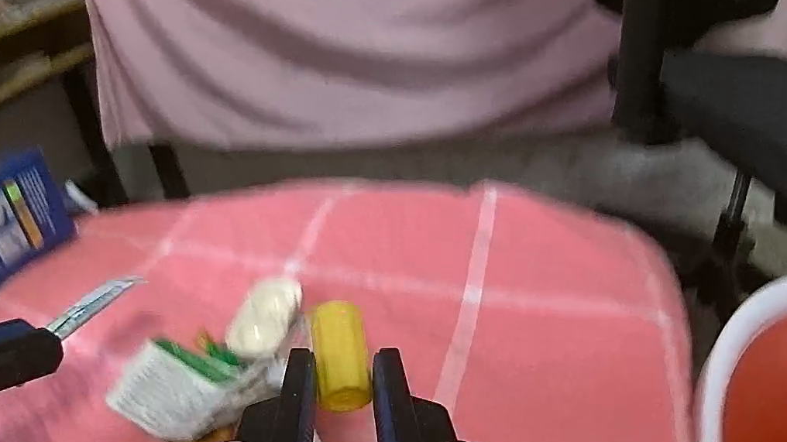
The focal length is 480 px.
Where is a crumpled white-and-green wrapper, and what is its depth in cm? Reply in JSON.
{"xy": [180, 389], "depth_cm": 18.9}
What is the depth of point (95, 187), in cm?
144.7
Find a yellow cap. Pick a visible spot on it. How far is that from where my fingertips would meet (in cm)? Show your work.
Where the fingertips would meet: pixel (340, 371), depth ~ 12.9 cm
Yellow cap: pixel (340, 366), depth ~ 12.2 cm
Ahead = object depth - fingertip depth = 12.2 - 12.9 = -0.7 cm
Right of the fingertips ~ 0.0 cm
Down from the fingertips ~ -0.3 cm
Distance = sqrt(ahead**2 + right**2 + down**2) = sqrt((-0.7)**2 + 0.0**2 + (-0.3)**2) = 0.8 cm
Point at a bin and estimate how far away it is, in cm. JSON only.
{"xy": [730, 382], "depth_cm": 17.2}
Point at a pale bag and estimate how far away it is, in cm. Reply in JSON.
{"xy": [265, 316], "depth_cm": 23.4}
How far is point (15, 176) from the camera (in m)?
0.30
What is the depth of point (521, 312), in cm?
22.0
